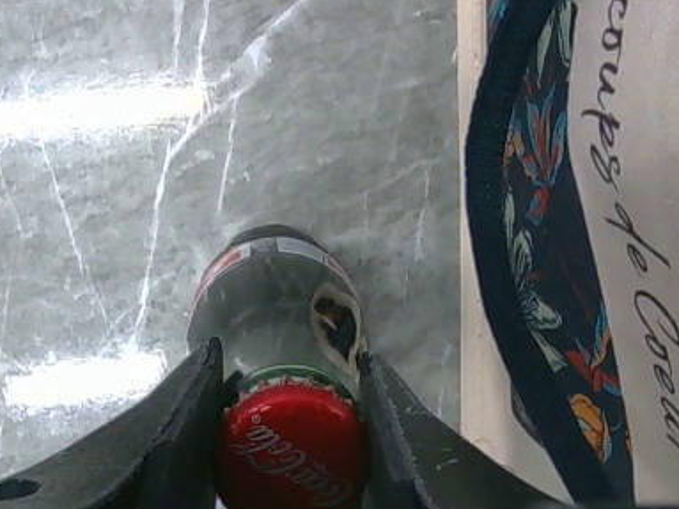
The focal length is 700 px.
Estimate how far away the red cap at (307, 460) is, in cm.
8.9
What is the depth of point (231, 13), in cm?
33.8
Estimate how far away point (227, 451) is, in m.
0.090
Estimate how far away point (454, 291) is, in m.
0.370
